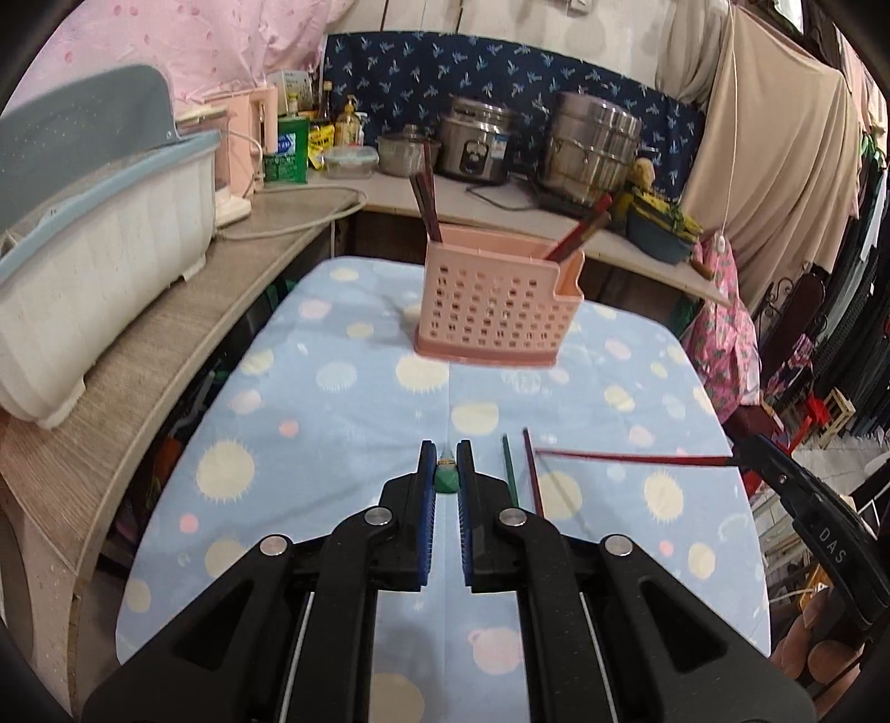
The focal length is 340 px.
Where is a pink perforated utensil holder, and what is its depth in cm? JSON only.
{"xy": [502, 305], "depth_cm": 36.6}
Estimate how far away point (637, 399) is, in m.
0.415
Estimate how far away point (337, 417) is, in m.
0.328
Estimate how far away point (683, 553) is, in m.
0.254
